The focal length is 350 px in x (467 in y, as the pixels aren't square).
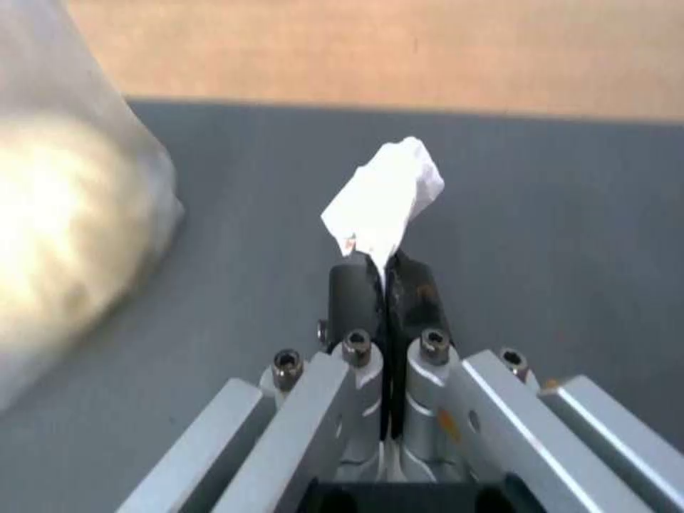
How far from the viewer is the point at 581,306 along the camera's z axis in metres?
0.131

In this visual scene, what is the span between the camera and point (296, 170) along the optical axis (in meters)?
0.164

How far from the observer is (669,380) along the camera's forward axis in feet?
0.387

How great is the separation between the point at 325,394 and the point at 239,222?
93 millimetres

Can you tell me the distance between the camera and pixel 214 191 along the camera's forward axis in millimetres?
159

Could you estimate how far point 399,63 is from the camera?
21.3cm

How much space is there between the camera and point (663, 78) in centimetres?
19.6

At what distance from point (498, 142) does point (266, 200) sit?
0.116 meters

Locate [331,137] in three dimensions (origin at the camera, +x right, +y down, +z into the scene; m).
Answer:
(-0.006, -0.045, 0.175)

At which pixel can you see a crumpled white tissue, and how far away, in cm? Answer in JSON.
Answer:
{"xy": [385, 195], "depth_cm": 12.4}

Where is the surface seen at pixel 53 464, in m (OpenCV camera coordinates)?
(-0.092, 0.050, 0.109)

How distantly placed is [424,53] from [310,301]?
15.1 cm

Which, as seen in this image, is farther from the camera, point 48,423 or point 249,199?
point 249,199

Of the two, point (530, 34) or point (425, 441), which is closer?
point (425, 441)

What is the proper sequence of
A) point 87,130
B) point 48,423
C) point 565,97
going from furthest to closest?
1. point 565,97
2. point 87,130
3. point 48,423

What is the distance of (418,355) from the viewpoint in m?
0.091

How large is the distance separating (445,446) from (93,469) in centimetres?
10.8

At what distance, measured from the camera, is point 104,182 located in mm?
141

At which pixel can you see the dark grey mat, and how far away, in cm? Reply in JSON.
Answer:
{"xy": [534, 214], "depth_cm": 15.2}
